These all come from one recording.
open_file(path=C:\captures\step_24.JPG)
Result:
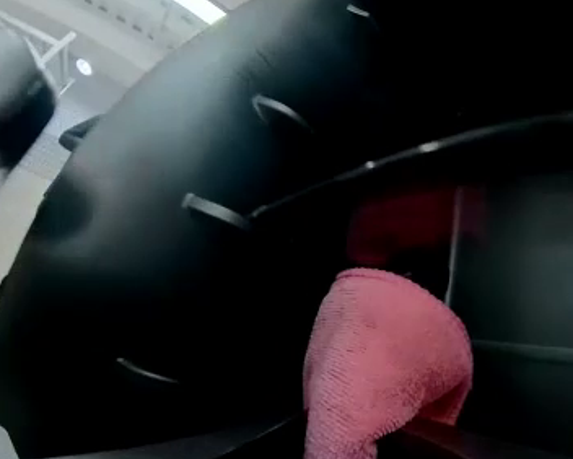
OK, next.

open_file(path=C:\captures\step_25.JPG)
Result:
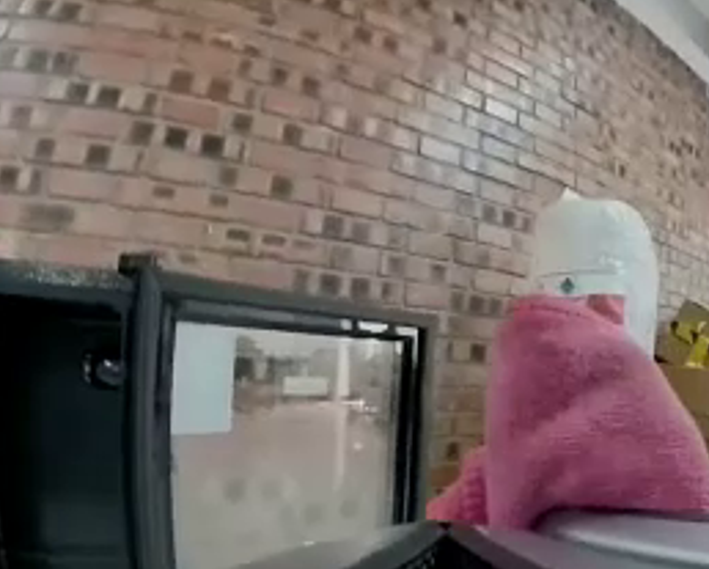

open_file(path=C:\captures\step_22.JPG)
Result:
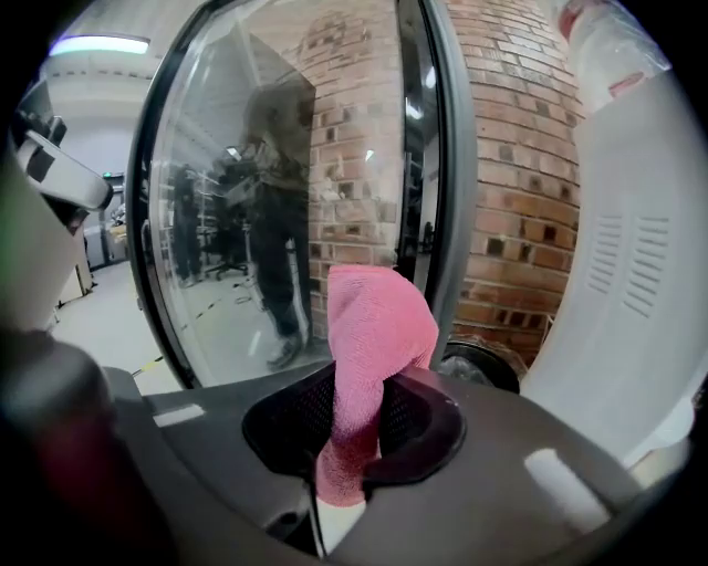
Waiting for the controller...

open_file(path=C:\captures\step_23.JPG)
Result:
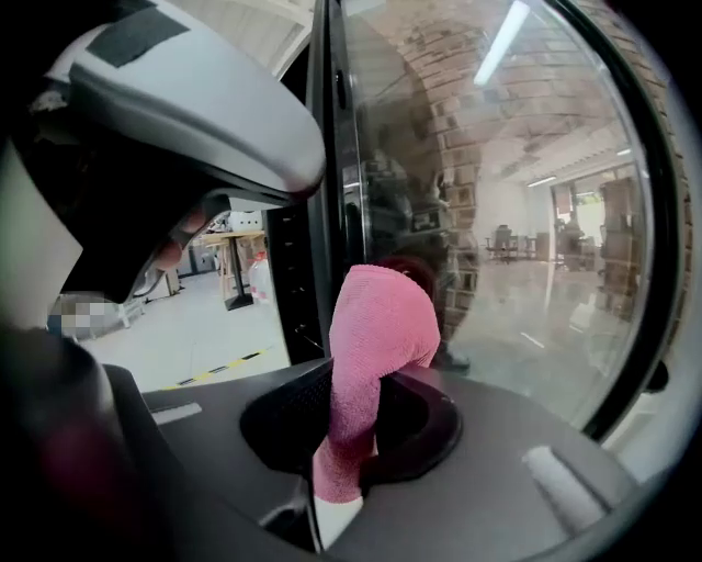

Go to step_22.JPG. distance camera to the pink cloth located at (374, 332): 86 millimetres
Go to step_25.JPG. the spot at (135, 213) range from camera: 823 millimetres
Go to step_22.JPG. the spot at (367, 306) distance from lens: 91 millimetres
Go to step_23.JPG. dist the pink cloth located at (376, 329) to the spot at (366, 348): 11 millimetres
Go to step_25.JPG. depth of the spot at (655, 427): 89 millimetres
